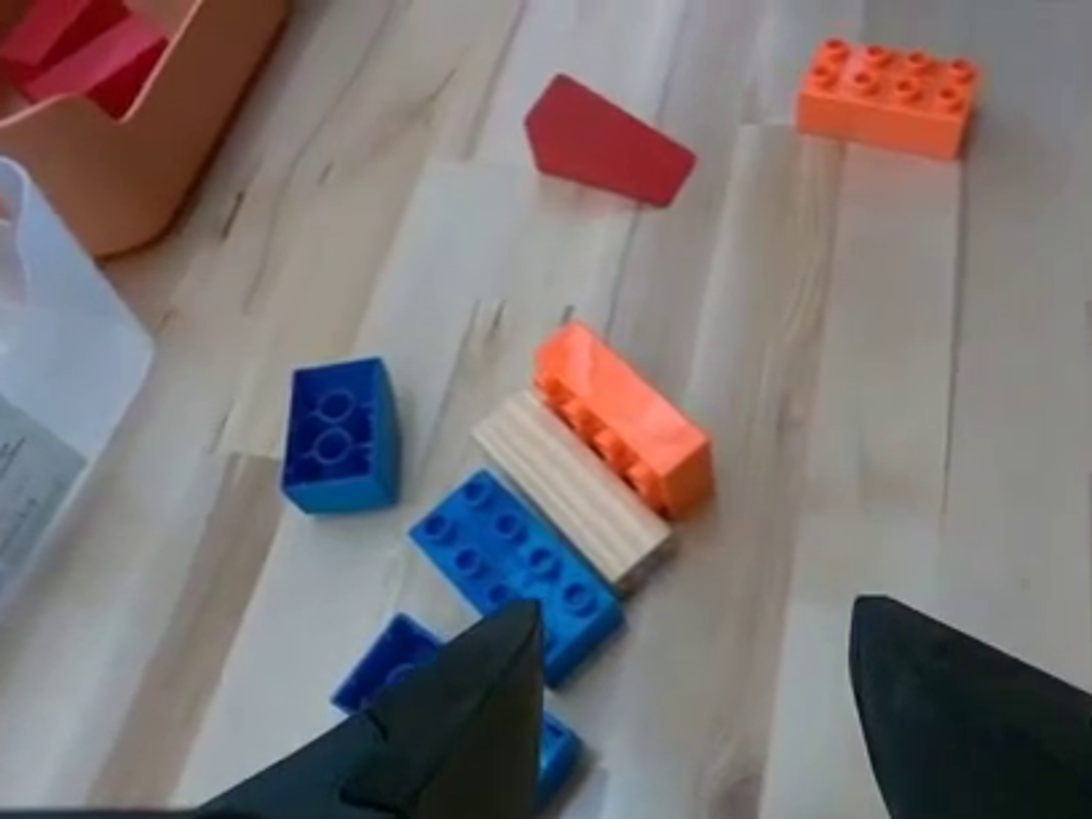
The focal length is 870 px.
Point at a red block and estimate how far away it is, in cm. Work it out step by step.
Pixel: (598, 148)
Edge pixels: (533, 110), (673, 194)
Size in pixels = sqrt((673 - 533)**2 + (194 - 110)**2) = 163 px
Physical size ~ 6.4 cm
Depth = focal length * physical size / size in pixels = 870 * 6.4 / 163 = 34.2 cm
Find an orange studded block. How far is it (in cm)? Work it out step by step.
Pixel: (627, 424)
Edge pixels: (546, 342), (705, 497)
Size in pixels = sqrt((705 - 546)**2 + (497 - 342)**2) = 222 px
Physical size ~ 7.2 cm
Depth = focal length * physical size / size in pixels = 870 * 7.2 / 222 = 28.2 cm
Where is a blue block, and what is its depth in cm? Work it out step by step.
Pixel: (343, 418)
Edge pixels: (341, 362), (341, 512)
Size in pixels = 512 - 362 = 150 px
Physical size ~ 5.3 cm
Depth = focal length * physical size / size in pixels = 870 * 5.3 / 150 = 30.7 cm
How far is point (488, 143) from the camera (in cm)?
37.4
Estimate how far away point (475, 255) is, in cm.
34.7
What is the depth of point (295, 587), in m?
0.29
